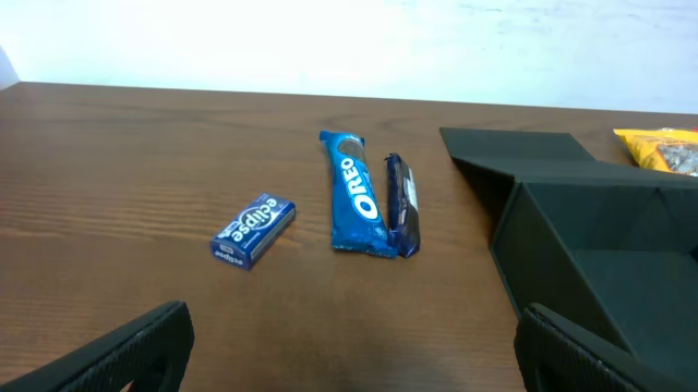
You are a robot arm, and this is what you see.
Query: To push the blue Oreo packet at x=360, y=233 toward the small blue Eclipse gum packet at x=243, y=241, should I put my hand on the right or left side of the blue Oreo packet at x=360, y=233, as seen from the camera?
Result: Right.
Query: If someone who confuses left with right were asked to point at the object on the right here, which would they point at, the blue Oreo packet at x=360, y=233 or the small blue Eclipse gum packet at x=243, y=241?
Result: The small blue Eclipse gum packet.
